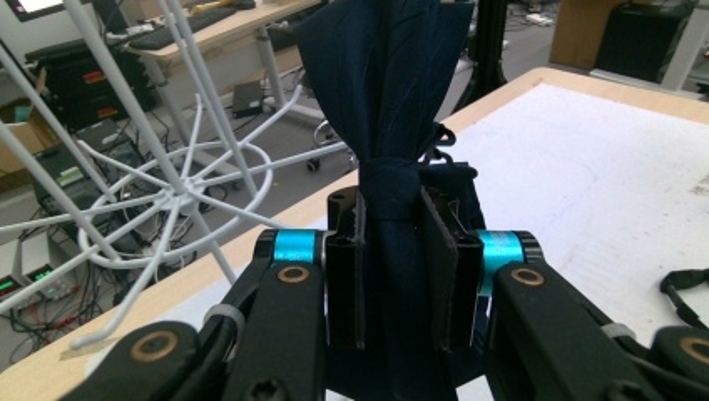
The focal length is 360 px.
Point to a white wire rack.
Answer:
(168, 191)

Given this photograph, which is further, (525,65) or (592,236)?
(525,65)

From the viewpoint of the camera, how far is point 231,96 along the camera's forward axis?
95.37 inches

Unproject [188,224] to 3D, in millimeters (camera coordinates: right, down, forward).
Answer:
(-681, 101, 1480)

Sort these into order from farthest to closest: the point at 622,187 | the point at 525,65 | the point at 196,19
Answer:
1. the point at 525,65
2. the point at 196,19
3. the point at 622,187

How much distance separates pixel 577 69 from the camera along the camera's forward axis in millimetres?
2059

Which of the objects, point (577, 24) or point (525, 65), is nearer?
point (577, 24)

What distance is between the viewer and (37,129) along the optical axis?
1844 mm

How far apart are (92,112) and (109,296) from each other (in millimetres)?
1562

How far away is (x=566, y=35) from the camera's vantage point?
2.020 metres

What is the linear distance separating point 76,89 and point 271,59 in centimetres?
128.9

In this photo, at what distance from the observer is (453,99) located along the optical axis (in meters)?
2.040

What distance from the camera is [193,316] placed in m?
0.377

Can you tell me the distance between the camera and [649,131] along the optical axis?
515 mm

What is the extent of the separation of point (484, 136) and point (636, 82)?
1.834 m

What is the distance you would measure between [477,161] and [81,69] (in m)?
2.541

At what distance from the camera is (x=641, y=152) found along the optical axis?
0.482 m

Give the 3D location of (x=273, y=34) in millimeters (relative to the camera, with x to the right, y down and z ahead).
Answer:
(-572, -1167, 2542)
